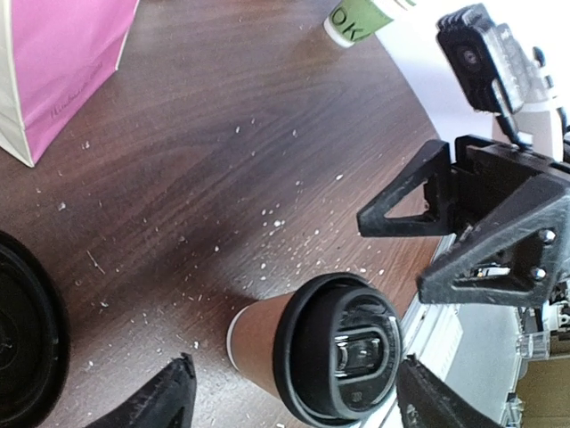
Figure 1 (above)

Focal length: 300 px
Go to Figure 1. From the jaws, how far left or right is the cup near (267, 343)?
Left: 1.5 centimeters
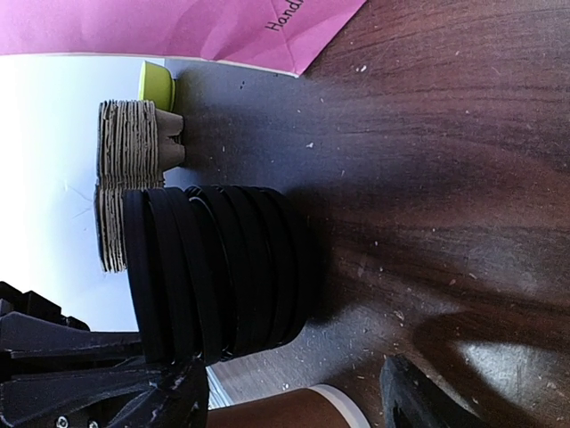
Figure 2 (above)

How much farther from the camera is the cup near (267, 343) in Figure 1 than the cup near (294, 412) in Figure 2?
2.4 centimeters
